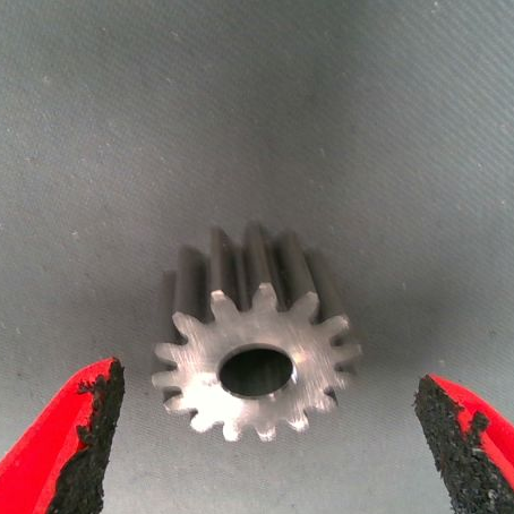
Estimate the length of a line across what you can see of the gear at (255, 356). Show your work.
Real size ≈ 4.5 cm
Edge pixels: (234, 439), (288, 233)
Size in pixels = sqrt((288 - 234)^2 + (439 - 233)^2) = 213 px
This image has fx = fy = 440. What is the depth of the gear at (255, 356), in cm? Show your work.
Depth = focal length * real size / size in pixels = 440 * 4.5 / 213 = 9.3 cm
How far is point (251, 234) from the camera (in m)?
0.095
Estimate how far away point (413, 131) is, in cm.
8.6
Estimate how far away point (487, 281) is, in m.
0.107
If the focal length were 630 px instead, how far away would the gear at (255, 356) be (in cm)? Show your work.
Depth = focal length * real size / size in pixels = 630 * 4.5 / 213 = 13.3 cm
